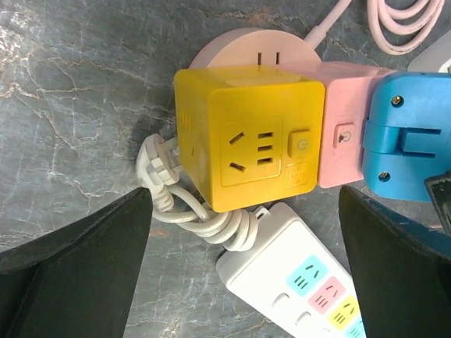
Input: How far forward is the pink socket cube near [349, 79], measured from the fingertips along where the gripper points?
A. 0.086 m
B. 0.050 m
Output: B
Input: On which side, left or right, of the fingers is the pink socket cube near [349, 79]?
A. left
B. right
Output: B
